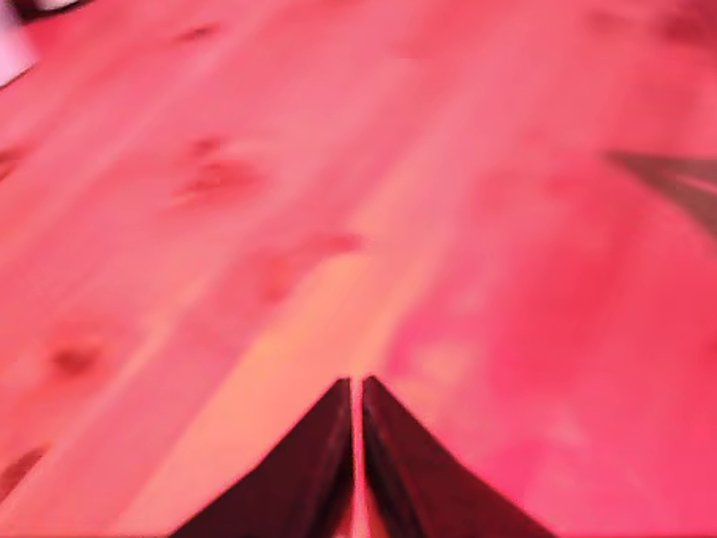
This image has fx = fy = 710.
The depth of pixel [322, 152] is 42 centimetres.
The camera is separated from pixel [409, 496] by 9 centimetres.
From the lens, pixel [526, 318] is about 36 centimetres away.
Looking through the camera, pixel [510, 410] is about 33 centimetres away.
